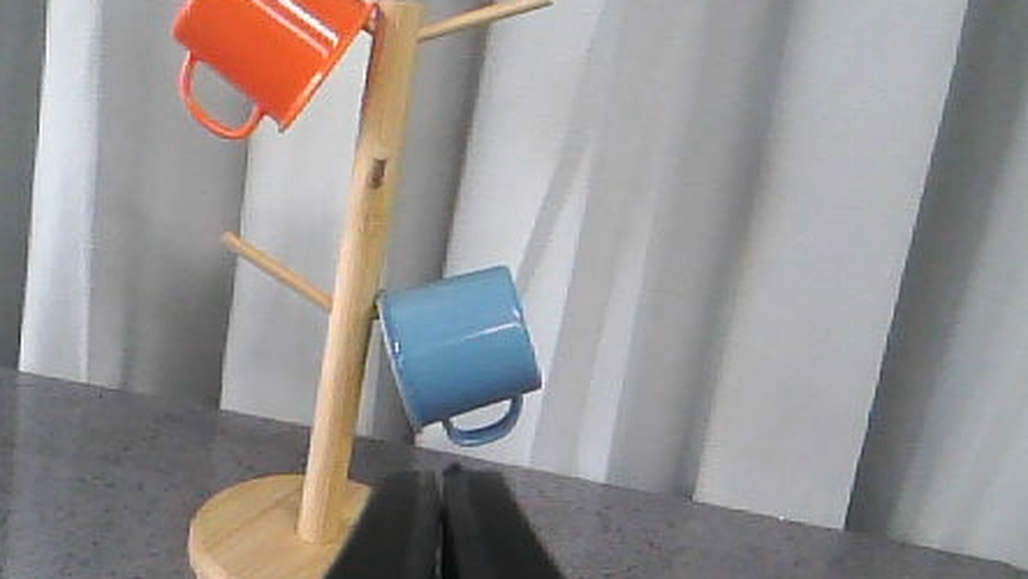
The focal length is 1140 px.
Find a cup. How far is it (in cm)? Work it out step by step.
Pixel: (459, 350)
Opposite edges: (396, 379), (528, 342)
Span in the image = sqrt((528 - 396)^2 + (379 - 342)^2) = 137 px
Actual span ≈ 6.6 cm
Distance = focal length * actual span / span in the image = 1140 * 6.6 / 137 = 54.9 cm
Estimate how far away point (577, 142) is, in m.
0.664
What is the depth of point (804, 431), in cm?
71.1
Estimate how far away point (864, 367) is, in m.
0.689
